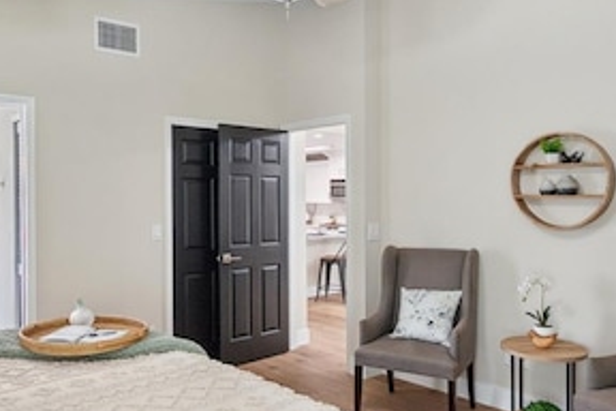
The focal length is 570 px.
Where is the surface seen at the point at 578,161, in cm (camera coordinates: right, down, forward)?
(155, -26, 333)

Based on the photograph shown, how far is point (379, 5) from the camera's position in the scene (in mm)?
4410

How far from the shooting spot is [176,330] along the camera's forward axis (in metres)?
4.51

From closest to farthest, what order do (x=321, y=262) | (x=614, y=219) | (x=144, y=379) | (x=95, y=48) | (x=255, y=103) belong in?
(x=144, y=379)
(x=614, y=219)
(x=95, y=48)
(x=255, y=103)
(x=321, y=262)

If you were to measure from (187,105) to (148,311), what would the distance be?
64.3 inches

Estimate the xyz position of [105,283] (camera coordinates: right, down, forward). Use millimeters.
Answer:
(-1476, 561, 4126)

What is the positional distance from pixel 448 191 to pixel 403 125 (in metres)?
0.63

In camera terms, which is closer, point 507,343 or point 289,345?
point 507,343

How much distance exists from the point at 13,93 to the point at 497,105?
125 inches

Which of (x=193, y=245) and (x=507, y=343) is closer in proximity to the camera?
(x=507, y=343)

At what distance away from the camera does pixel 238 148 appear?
477 centimetres

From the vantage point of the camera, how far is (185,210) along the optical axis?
15.1 ft

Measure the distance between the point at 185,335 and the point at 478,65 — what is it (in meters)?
3.00

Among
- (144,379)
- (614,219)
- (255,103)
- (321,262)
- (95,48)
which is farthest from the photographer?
(321,262)

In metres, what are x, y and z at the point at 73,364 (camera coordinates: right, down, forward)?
(-0.96, 0.65, 2.32)

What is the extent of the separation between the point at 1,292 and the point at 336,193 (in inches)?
212

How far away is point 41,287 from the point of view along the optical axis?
381 cm

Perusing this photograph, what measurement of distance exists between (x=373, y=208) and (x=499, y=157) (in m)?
1.04

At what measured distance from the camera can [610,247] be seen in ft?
10.8

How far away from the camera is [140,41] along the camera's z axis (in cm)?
428

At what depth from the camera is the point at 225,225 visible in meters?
4.69

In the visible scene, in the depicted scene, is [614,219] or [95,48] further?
[95,48]

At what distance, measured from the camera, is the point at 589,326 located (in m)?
3.37
